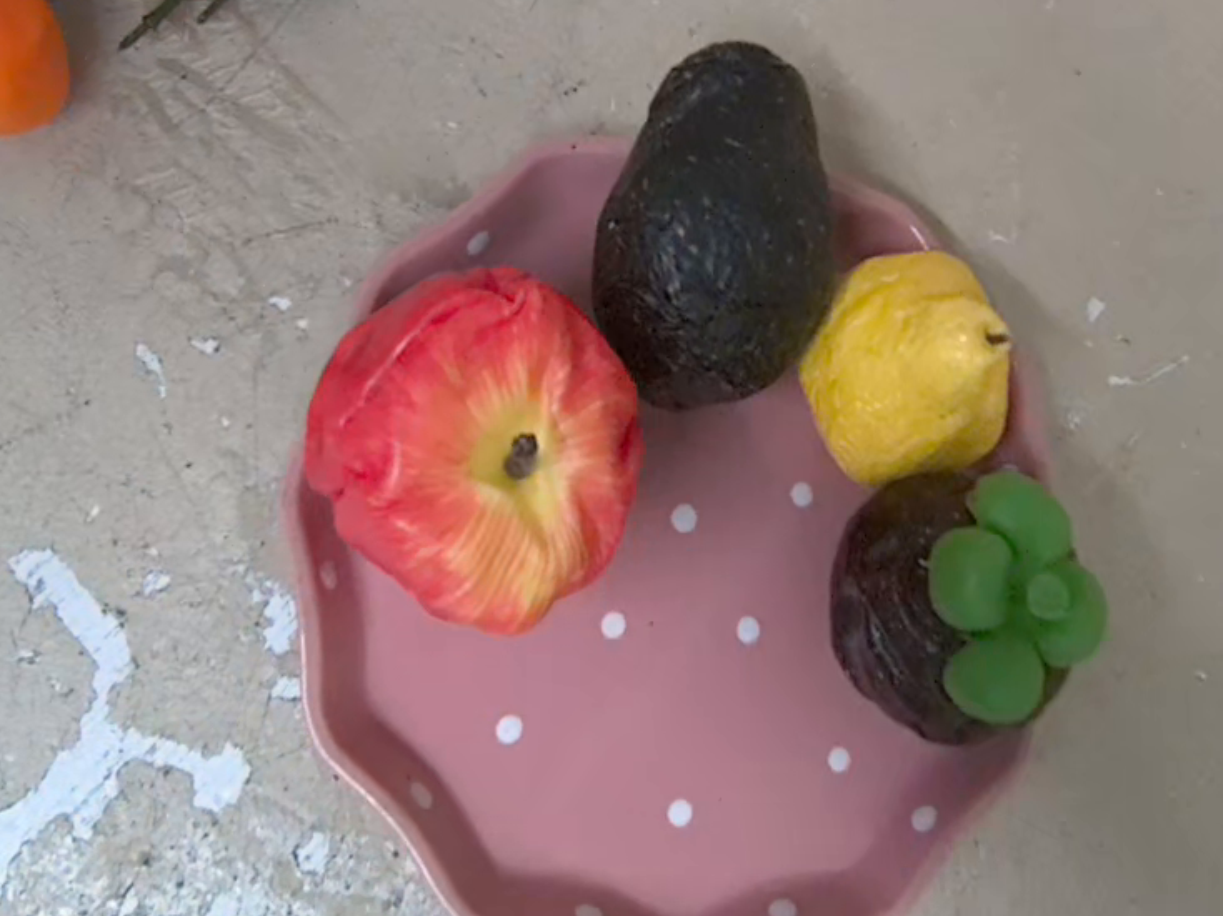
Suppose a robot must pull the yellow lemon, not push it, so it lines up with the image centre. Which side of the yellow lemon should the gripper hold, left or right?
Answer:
left
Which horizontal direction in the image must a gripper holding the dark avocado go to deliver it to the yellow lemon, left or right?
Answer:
right
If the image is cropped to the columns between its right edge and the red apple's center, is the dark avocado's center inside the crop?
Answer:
yes
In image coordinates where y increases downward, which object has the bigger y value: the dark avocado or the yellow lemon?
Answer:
the yellow lemon
